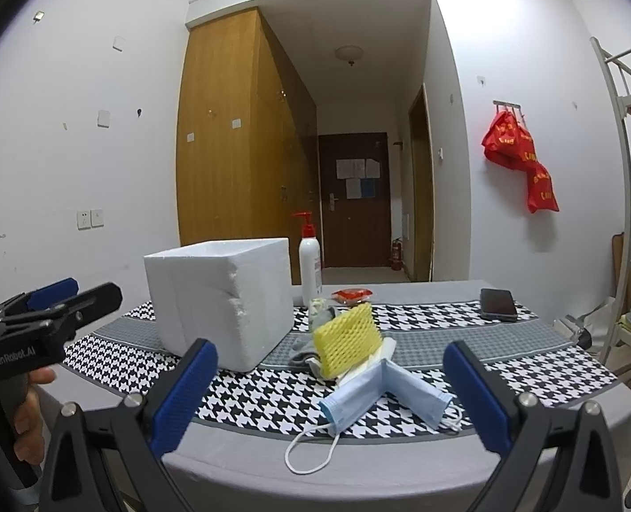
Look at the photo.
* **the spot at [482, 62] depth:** 110 cm.
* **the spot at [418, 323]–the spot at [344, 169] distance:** 380 cm.
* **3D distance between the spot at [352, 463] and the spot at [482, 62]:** 191 cm.
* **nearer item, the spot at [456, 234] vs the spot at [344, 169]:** The spot at [456, 234].
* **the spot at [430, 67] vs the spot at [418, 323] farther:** The spot at [430, 67].
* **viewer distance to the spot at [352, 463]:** 18 cm.
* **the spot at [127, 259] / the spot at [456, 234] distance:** 199 cm.
